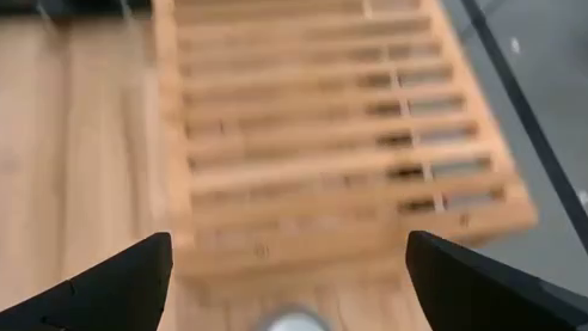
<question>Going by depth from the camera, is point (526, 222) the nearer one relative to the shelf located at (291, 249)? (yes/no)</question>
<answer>No</answer>
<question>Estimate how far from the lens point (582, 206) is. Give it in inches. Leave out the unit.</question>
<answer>59.6</answer>
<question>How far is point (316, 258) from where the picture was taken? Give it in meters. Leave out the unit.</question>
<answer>0.251</answer>
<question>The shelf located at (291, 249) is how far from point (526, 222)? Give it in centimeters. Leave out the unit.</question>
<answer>17.0</answer>
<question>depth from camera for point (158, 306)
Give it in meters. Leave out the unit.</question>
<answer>0.092</answer>
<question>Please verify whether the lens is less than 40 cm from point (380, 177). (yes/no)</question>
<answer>Yes</answer>
